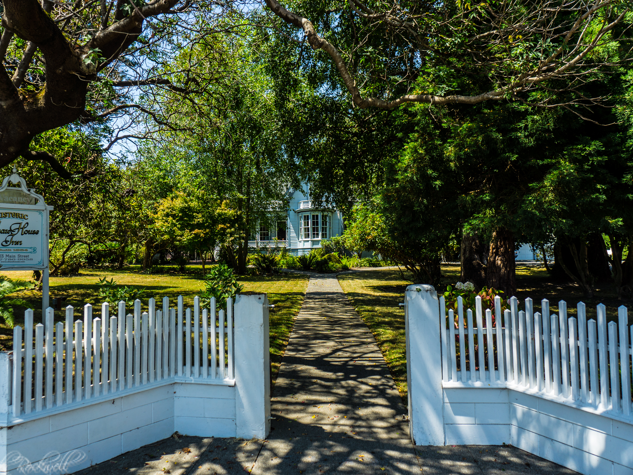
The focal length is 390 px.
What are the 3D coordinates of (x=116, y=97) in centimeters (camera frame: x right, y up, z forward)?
(-427, 298, 824)

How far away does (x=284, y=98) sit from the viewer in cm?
1075

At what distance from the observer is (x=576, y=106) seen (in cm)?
704

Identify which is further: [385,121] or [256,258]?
[256,258]

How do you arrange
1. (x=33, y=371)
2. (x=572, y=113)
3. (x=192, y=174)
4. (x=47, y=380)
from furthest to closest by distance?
(x=192, y=174) > (x=572, y=113) > (x=33, y=371) > (x=47, y=380)

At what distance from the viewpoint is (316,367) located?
6.18 metres

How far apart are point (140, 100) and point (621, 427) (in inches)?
414

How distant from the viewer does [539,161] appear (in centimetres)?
690

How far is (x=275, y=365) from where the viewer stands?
242 inches

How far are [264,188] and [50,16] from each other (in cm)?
1699

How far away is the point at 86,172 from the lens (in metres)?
9.11

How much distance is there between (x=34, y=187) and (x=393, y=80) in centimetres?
1033

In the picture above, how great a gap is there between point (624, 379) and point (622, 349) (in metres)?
0.25

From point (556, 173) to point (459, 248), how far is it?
9313mm

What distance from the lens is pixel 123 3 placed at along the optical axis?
667 centimetres

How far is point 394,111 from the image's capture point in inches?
347

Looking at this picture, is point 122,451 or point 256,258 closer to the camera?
point 122,451

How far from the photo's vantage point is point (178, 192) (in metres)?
21.0

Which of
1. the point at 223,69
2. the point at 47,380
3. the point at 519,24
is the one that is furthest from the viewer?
the point at 223,69

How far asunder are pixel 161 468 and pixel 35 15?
5.06m

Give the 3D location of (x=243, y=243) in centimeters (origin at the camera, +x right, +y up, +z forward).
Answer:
(-418, -36, 2213)

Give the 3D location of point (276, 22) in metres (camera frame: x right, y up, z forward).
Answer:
(-0.94, 4.96, 9.03)
